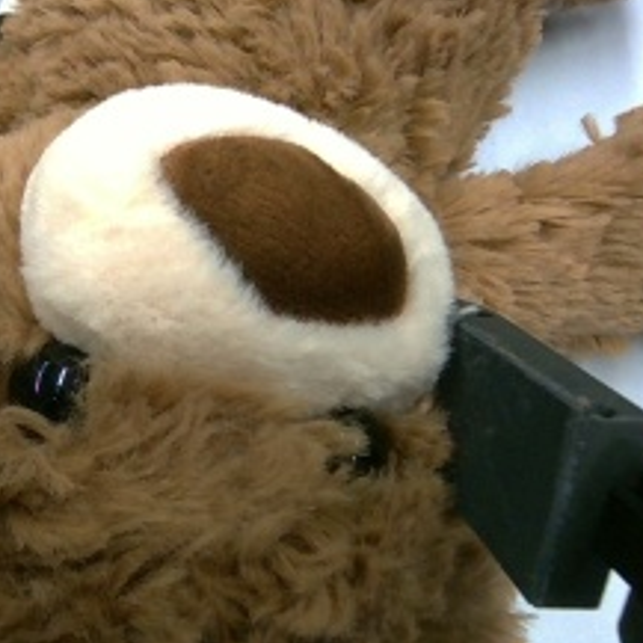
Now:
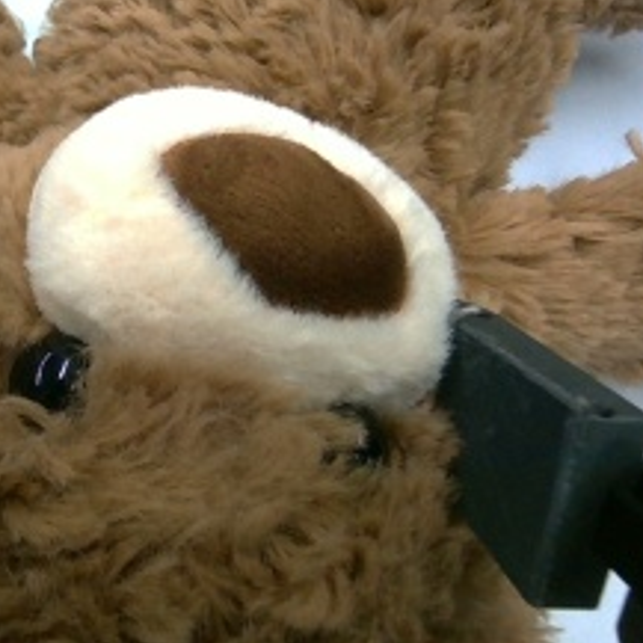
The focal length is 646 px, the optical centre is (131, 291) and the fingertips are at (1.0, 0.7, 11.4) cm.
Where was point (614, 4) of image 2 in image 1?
out of view
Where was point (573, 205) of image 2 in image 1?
[538, 191]
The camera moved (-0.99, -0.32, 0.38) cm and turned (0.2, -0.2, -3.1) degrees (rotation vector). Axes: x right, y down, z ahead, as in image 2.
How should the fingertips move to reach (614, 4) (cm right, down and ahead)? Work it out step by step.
In image 1: out of view, so can't triangulate
Estimated depth: about 19.5 cm
Right of the camera: about 14.8 cm
Down from the camera: about -8.8 cm
From the fingertips = (right, down, depth) - fingertips = (14.8, -8.8, 19.5) - (1.0, 0.7, 11.4) = (13.8, -9.5, 8.1) cm
Would the fingertips close on that exact spot? no
